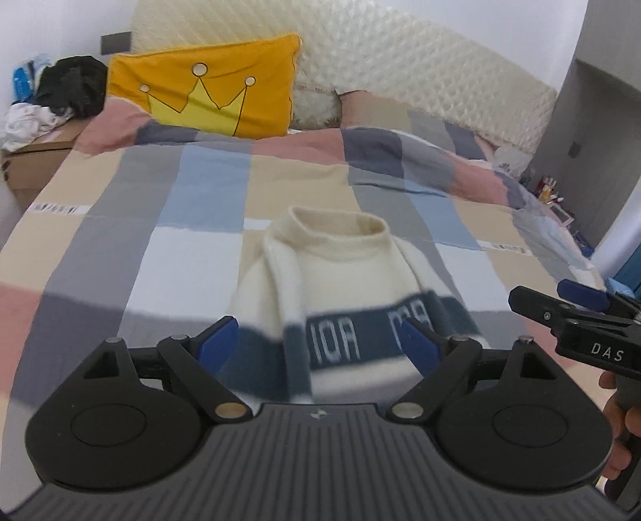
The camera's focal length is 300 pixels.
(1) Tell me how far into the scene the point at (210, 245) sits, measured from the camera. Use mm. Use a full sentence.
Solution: In this image, the depth of the point at (210, 245) is roughly 497 millimeters.
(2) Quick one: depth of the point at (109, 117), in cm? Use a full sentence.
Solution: Relative to the camera, the point at (109, 117) sits at a depth of 60.8 centimeters.
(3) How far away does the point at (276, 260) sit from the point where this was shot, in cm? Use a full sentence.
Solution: The depth of the point at (276, 260) is 47.5 centimeters.
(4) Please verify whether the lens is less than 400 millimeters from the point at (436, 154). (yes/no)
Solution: No
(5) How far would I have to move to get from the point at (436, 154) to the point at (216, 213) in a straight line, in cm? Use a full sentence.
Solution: The real-world distance between the point at (436, 154) and the point at (216, 213) is approximately 63.1 centimeters.
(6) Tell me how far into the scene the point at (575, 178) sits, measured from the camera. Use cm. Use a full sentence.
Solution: Looking through the camera, the point at (575, 178) is about 126.0 centimeters away.
